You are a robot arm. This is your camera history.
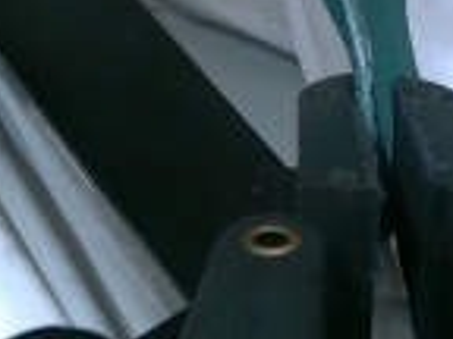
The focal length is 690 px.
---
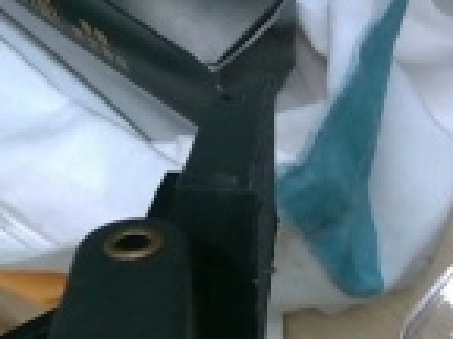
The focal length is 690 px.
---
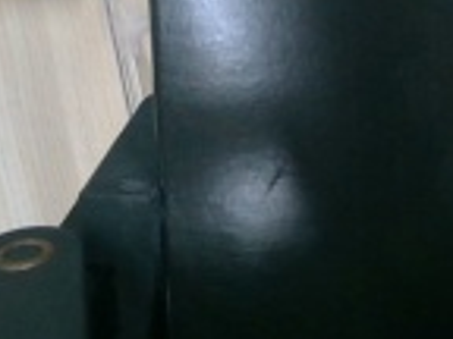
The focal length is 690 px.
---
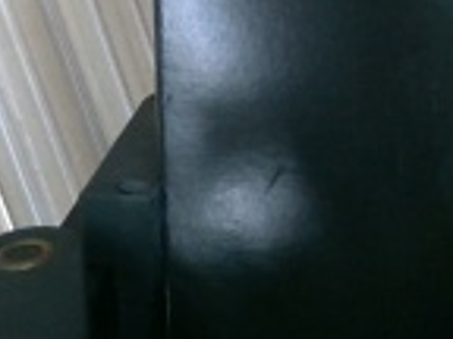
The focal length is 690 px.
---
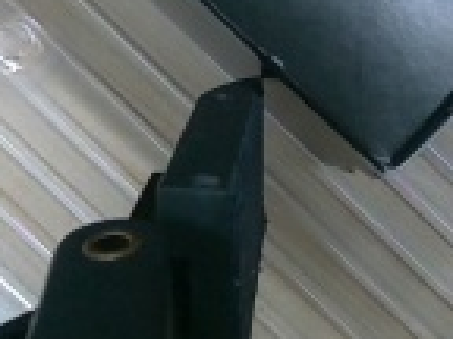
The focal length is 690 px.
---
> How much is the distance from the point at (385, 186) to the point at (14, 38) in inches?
3
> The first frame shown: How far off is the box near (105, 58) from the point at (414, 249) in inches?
6
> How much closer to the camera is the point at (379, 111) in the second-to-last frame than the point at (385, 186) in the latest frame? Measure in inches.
3
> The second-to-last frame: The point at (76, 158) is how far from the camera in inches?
7
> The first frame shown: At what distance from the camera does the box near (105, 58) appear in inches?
9
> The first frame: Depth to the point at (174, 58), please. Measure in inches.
9
